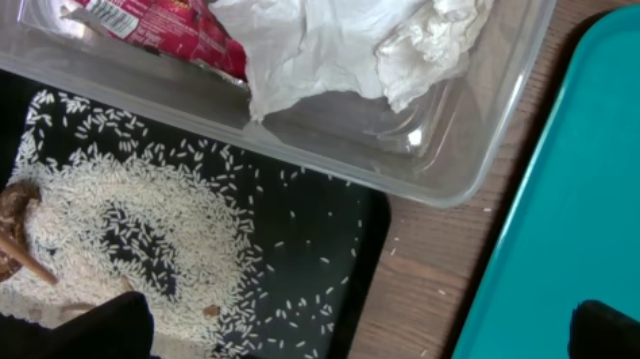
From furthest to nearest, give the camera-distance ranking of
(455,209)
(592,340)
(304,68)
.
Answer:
(455,209) > (304,68) > (592,340)

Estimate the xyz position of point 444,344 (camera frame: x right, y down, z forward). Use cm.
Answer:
(9.2, 12.1, 31.8)

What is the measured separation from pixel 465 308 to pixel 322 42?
0.211m

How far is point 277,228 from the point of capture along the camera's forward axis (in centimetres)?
31.5

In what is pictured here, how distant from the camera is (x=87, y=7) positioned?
0.937ft

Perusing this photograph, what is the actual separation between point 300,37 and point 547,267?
0.763ft

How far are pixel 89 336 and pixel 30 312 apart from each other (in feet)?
1.051

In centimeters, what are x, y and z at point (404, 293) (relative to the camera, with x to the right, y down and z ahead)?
(6.1, 8.2, 31.5)

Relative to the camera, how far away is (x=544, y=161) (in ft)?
0.949

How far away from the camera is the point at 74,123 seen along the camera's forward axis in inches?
12.52

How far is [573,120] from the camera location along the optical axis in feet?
0.932

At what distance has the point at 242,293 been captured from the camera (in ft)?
1.061

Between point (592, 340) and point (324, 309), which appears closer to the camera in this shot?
point (592, 340)

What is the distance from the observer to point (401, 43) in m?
0.262

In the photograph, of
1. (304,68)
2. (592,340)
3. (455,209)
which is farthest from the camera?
(455,209)

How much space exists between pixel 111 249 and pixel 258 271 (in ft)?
0.346

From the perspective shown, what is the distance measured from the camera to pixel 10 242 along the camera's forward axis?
1.042 ft

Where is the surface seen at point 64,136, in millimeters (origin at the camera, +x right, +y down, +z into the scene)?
(-176, -30, 320)

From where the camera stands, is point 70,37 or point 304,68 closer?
point 304,68

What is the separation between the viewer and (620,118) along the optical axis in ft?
0.918

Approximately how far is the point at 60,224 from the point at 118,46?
133 millimetres

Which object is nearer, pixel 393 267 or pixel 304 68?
pixel 304 68

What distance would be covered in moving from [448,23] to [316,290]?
0.657ft
